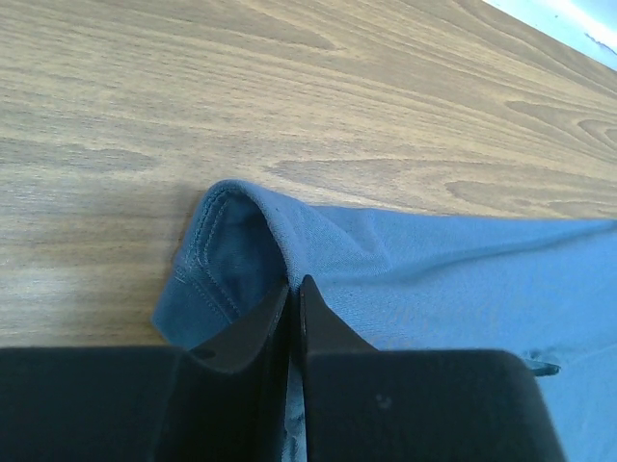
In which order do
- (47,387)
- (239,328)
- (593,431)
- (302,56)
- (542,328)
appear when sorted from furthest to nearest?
(593,431), (542,328), (302,56), (239,328), (47,387)

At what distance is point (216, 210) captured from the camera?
0.16m

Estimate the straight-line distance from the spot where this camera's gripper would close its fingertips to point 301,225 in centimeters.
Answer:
3.2

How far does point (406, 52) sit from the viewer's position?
235 mm

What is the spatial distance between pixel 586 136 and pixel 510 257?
170 mm

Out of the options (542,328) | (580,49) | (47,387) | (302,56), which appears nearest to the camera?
(47,387)

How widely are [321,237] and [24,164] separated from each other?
0.405 ft

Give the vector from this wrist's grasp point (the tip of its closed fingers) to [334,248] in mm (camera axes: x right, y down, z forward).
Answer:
(17, -10, 37)

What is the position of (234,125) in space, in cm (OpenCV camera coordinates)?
(-3.6, -5.3, 17.9)

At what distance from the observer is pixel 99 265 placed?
0.15 m

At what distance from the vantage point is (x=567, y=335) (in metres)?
0.29

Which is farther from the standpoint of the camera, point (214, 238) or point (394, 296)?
point (394, 296)

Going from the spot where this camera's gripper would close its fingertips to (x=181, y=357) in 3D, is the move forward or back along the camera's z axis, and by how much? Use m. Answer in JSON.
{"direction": "back", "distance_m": 0.116}

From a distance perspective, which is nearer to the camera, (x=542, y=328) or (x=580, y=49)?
(x=542, y=328)

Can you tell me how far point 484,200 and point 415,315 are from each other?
105 millimetres

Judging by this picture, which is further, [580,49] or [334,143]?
[580,49]

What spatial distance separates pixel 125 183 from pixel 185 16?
0.08m

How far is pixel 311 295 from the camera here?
11.7 centimetres

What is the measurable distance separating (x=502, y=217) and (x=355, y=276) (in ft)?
0.46

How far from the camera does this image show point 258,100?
0.610 ft

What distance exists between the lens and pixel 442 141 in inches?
9.68

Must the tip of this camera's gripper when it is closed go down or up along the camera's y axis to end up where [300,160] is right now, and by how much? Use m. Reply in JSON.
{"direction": "up", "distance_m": 0.056}

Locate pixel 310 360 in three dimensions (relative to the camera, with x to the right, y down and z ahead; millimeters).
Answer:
(0, 11, 34)

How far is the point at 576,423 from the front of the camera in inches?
11.42

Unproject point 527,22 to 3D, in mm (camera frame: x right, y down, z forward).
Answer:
(186, -184, 320)

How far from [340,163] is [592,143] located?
277mm

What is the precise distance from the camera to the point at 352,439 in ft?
0.10
